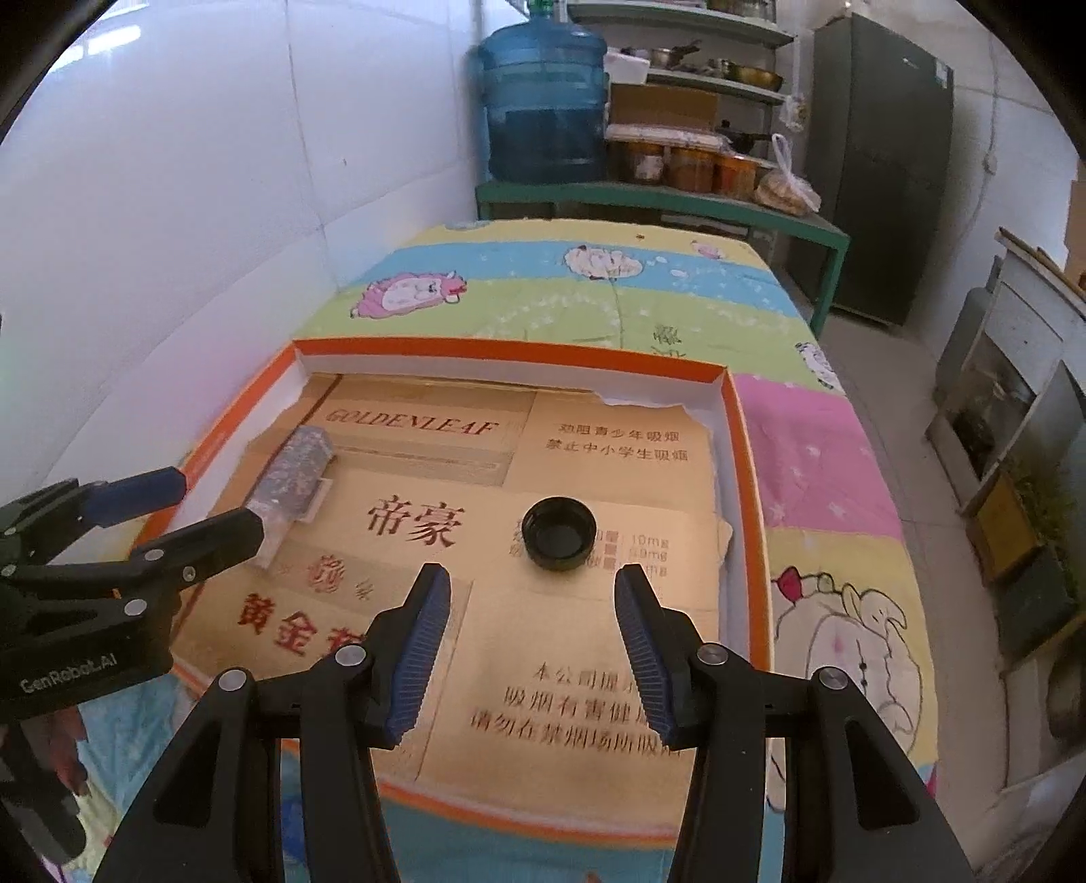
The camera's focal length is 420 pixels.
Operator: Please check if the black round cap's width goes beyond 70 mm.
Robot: no
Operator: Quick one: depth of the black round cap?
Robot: Close to 174 mm.
